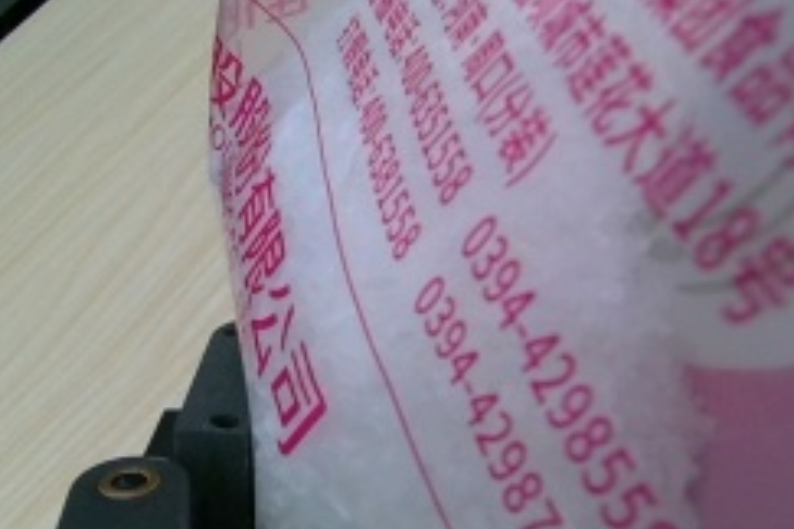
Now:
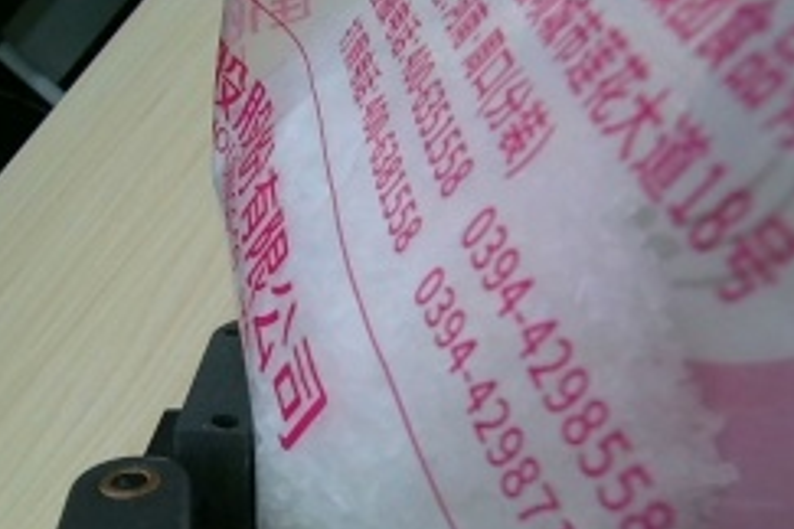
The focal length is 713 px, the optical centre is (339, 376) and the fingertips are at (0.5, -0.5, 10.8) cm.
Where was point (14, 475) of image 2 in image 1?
out of view
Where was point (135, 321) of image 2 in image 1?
[63, 281]
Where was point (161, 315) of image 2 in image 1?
[93, 276]
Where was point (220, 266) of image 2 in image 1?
[163, 234]
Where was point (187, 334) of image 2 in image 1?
[122, 297]
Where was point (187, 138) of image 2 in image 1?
[131, 106]
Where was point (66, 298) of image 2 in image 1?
out of view
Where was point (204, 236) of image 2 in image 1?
[145, 203]
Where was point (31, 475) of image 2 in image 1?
out of view
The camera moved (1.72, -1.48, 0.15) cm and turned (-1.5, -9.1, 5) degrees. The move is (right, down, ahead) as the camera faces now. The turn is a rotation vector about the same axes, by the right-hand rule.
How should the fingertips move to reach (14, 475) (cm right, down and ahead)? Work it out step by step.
Match in image 1: out of view, so can't triangulate
Estimated depth: about 29.1 cm
Right of the camera = (x - centre x) * depth / focal length = (14 - 339) * 29.1 / 713 = -13.3 cm
Down from the camera = (y - centre y) * depth / focal length = (475 - 376) * 29.1 / 713 = 4.0 cm
Offset = (right, down, depth) - fingertips = (-13.3, 4.0, 29.1) - (0.5, -0.5, 10.8) = (-13.8, 4.5, 18.3) cm
If I closed now, would that point be between the fingertips? no
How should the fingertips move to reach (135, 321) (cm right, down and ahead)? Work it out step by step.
Match in image 1: (63, 281)
Lens distortion: small
Corrected for the turn = (63, 281) rotated by (1.5, 9.1, -5) degrees = (178, 285)
Parallax in x = 178 - 135 = 43 px
Pixels from centre = 178 - 339 = -161 px
Depth = (focal length * move right - pixels from centre * move ahead) / parallax = (713 * 1.72 - (-161) * 0.15) / 43 = (1226.36 - (-24.15)) / 43 = 1250.51 / 43 = 29.1 cm
Right of the camera = (x - centre x) * depth / focal length = (135 - 339) * 29.1 / 713 = -8.3 cm
Down from the camera = (y - centre y) * depth / focal length = (321 - 376) * 29.1 / 713 = -2.2 cm
Offset = (right, down, depth) - fingertips = (-8.3, -2.2, 29.1) - (0.5, -0.5, 10.8) = (-8.8, -1.7, 18.3) cm
If I closed now, would that point be between the fingertips? no
